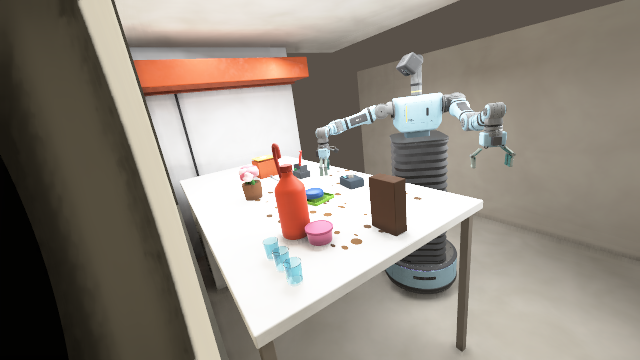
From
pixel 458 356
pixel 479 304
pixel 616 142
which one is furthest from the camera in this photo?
pixel 616 142

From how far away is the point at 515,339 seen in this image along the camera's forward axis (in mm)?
1346

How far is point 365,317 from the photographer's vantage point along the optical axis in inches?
63.12

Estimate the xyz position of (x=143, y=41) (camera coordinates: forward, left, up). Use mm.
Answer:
(1884, 1329, 1043)

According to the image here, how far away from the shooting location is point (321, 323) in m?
1.602

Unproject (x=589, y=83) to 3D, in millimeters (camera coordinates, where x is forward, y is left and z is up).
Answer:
(1735, -1869, 669)

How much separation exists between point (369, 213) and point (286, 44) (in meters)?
2.178

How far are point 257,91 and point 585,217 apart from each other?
3.023 meters

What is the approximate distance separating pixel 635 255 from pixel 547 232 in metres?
0.481

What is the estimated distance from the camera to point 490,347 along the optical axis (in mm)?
1322

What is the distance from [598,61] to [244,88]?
2.752 metres

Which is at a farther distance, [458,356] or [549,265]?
[549,265]

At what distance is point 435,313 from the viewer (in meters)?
1.565

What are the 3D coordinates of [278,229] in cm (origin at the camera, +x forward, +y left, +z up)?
(104.6, 17.3, -20.7)

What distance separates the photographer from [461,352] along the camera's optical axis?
4.320 ft

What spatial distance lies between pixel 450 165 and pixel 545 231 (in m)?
0.984

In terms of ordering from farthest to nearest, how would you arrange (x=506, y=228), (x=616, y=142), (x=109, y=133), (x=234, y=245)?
1. (x=506, y=228)
2. (x=616, y=142)
3. (x=234, y=245)
4. (x=109, y=133)

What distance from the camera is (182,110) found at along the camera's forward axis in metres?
2.248

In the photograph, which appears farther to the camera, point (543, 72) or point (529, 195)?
point (529, 195)

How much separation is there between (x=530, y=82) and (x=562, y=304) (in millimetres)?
1618

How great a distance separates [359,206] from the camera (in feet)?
3.817

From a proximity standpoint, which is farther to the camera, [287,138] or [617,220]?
[287,138]

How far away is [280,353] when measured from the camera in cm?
144.2
